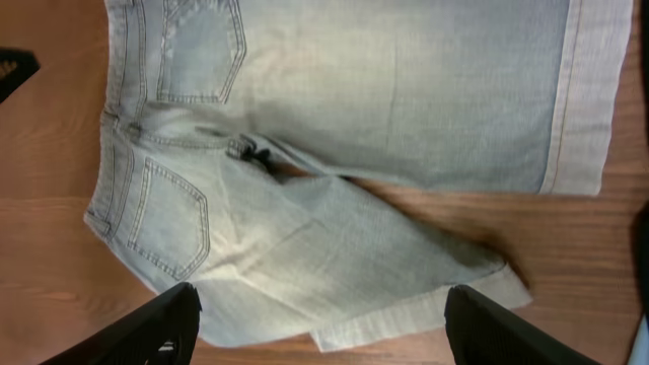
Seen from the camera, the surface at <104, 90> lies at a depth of 46.6 centimetres.
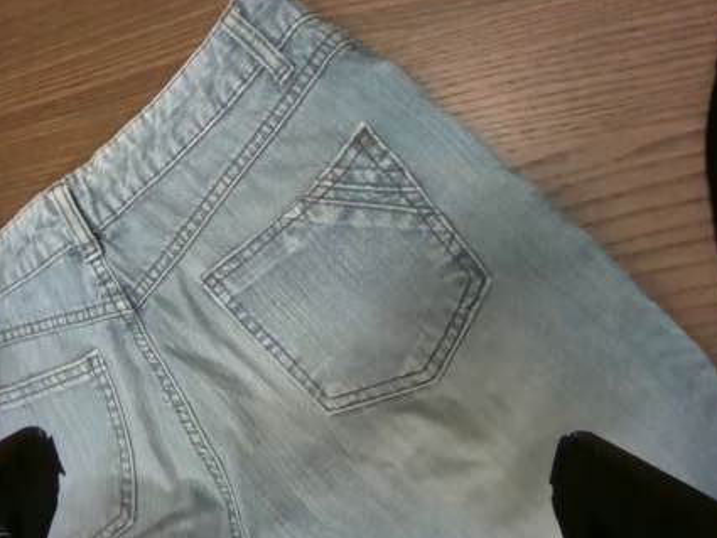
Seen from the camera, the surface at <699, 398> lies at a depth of 28.7 centimetres.
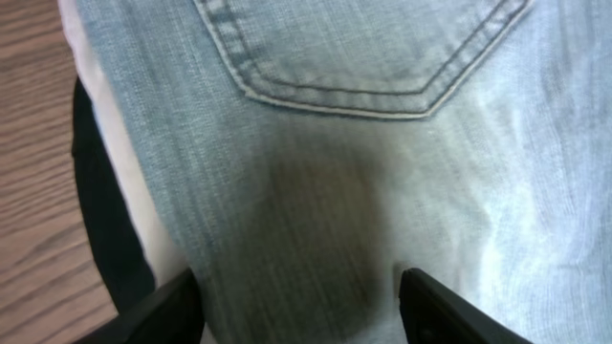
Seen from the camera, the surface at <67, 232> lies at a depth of 15.8 centimetres.
